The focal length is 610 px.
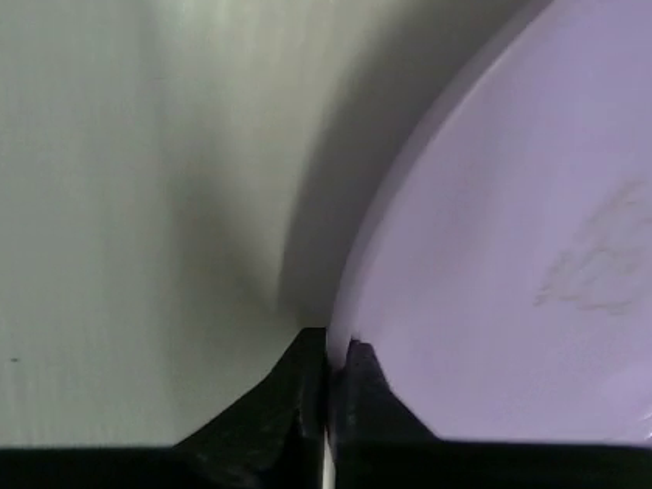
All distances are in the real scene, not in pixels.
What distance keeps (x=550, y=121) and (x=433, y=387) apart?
0.078 meters

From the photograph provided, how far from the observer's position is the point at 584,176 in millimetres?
151

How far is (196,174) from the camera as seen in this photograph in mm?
124

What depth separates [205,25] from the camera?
0.372 feet

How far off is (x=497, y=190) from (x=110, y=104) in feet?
0.280

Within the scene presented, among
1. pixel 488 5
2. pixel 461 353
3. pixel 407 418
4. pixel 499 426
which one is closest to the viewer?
pixel 407 418

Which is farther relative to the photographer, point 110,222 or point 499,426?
point 499,426

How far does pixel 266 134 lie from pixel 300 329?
0.164 ft

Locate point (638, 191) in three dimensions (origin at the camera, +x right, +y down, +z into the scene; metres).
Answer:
(0.085, -0.014, 0.161)

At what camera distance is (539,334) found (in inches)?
6.99

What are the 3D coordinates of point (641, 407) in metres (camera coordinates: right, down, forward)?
(0.117, 0.060, 0.216)

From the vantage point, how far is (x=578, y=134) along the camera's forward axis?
0.470ft

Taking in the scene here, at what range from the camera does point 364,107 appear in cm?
13.2

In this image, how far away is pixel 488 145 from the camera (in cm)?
13.4

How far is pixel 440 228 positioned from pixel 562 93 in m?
0.040

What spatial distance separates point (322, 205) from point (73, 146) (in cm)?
5.2

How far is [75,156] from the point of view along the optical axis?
0.373ft

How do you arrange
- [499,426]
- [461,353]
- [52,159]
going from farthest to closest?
[499,426] > [461,353] > [52,159]

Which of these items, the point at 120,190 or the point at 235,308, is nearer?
the point at 120,190

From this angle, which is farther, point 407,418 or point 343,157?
point 343,157

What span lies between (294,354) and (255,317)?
2.2 cm

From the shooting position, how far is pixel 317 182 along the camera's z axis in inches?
5.33

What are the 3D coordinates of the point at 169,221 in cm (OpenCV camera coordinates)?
(-3.1, -0.5, 12.6)
